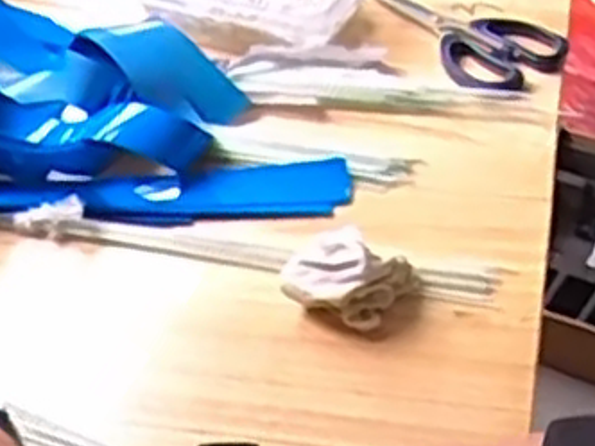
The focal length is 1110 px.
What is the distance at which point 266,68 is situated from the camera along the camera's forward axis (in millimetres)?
845

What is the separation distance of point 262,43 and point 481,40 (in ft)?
0.56

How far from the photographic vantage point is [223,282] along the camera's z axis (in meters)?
0.70

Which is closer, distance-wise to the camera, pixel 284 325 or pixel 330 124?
pixel 284 325

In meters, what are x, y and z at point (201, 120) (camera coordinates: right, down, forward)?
(-0.067, -0.073, 0.814)

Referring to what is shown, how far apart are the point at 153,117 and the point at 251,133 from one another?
0.261 ft

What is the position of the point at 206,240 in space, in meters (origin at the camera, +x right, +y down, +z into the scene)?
(-0.057, 0.011, 0.730)

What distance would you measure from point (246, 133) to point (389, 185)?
117 mm

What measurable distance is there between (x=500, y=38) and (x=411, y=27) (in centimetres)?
8.2

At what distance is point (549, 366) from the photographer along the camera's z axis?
1.25 m

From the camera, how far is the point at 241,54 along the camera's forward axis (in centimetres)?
86.6

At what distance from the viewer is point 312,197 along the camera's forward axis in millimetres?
742

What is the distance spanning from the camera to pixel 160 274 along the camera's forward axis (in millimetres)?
722

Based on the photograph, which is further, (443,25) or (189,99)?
(443,25)

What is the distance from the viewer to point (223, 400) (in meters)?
0.62

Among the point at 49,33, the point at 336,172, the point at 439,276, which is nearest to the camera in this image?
the point at 439,276

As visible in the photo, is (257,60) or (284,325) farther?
(257,60)

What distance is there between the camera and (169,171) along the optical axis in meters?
0.76

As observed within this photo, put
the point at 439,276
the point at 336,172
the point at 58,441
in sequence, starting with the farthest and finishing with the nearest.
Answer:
the point at 336,172
the point at 439,276
the point at 58,441

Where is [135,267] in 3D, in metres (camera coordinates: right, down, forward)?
(-0.101, 0.028, 0.730)

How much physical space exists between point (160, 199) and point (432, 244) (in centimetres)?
18.4

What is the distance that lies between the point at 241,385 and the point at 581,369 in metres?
0.71

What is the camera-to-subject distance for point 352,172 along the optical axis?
75.9 cm
